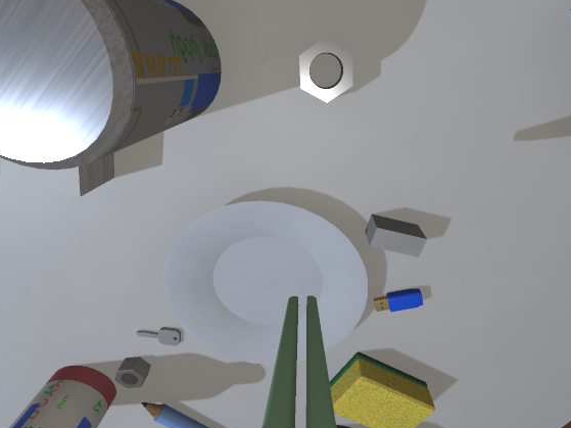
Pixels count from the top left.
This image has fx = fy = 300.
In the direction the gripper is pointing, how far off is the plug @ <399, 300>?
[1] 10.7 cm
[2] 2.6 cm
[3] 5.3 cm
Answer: [1]
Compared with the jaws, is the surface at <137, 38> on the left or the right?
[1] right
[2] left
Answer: [2]
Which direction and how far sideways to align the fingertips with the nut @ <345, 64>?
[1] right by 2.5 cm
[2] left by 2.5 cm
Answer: [1]
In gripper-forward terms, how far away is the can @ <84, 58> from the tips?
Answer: 1.5 cm
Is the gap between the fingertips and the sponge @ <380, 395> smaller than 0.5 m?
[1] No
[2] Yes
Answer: [2]
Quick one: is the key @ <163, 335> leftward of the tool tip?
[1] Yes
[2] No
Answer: [1]
